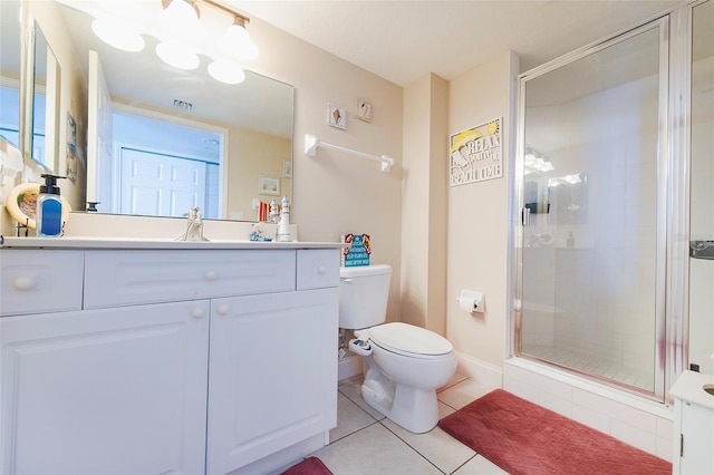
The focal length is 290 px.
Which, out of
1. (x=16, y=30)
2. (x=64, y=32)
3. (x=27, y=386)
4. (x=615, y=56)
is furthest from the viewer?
(x=615, y=56)

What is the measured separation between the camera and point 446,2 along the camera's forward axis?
144 cm

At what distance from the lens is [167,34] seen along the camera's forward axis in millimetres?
1336

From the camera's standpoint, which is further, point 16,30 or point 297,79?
point 297,79

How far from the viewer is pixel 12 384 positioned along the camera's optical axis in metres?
0.68

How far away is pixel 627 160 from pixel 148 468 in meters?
2.72

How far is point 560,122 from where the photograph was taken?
6.59ft

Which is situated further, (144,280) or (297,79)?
(297,79)

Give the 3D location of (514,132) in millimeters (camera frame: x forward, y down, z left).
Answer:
(1838, -667, -999)

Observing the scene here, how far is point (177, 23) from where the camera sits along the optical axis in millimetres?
1300

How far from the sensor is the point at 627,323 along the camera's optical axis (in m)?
1.81

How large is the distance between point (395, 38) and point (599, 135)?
59.7 inches

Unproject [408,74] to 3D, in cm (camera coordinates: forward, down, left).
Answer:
(206, -116, -37)

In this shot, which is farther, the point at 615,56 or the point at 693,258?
the point at 615,56

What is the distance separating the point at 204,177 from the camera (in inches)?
55.2

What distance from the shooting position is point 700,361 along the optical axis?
4.46ft

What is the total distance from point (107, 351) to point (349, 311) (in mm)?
1060

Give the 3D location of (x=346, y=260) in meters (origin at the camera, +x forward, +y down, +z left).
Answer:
(1.76, 0.14, 0.06)

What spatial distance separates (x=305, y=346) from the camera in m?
1.13

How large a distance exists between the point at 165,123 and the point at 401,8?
1281 millimetres

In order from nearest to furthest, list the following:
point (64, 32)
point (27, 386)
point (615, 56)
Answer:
point (27, 386) → point (64, 32) → point (615, 56)

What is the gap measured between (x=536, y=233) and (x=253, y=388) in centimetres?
185

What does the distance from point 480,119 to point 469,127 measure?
0.09 m
